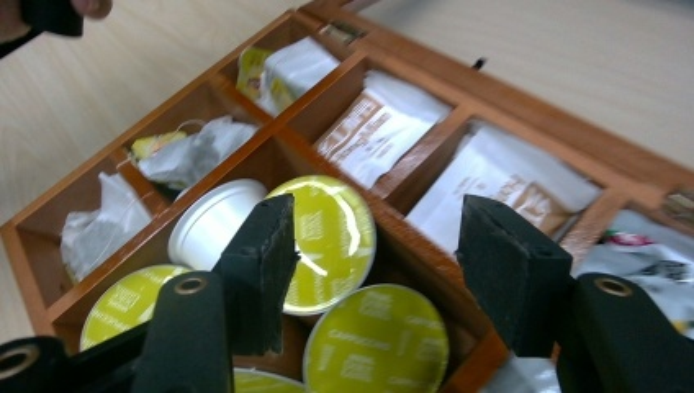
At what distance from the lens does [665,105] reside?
0.19 m

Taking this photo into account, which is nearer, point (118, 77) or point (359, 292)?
point (359, 292)

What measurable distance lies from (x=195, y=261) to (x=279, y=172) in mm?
58

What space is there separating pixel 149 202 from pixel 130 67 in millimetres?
206

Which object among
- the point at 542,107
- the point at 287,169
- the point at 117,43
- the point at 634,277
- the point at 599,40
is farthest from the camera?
the point at 117,43

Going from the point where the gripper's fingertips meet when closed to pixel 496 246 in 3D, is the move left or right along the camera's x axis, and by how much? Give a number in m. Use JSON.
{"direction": "right", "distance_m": 0.023}

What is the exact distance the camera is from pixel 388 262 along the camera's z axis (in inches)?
5.77

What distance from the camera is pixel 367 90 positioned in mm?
187

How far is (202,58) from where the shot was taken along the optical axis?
0.29m

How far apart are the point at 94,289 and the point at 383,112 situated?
0.496 feet

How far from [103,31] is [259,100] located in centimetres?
24.9

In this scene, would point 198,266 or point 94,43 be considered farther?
point 94,43

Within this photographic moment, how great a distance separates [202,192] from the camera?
157 mm

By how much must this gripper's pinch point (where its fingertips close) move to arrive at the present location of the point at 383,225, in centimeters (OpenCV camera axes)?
(0.5, 0.4, 2.1)

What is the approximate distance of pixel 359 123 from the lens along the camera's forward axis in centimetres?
17.9

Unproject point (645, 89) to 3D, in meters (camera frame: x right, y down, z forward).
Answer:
(0.169, -0.060, 0.199)

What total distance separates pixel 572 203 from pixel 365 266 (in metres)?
0.08

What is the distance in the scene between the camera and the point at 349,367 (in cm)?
11.9

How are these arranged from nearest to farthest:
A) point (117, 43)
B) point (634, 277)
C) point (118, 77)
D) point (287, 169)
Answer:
point (634, 277)
point (287, 169)
point (118, 77)
point (117, 43)

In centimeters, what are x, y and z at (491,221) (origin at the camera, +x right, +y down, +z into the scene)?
(3.3, 0.6, 8.0)

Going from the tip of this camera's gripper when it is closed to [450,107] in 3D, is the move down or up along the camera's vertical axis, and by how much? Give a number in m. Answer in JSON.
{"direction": "up", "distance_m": 0.046}

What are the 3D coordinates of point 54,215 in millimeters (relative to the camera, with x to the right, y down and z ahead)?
(-148, 10, 180)

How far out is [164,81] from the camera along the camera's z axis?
0.29 metres

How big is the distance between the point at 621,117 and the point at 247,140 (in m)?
0.20

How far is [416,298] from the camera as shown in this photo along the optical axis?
0.415 feet

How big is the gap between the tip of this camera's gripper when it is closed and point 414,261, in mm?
30

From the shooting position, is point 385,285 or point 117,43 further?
point 117,43
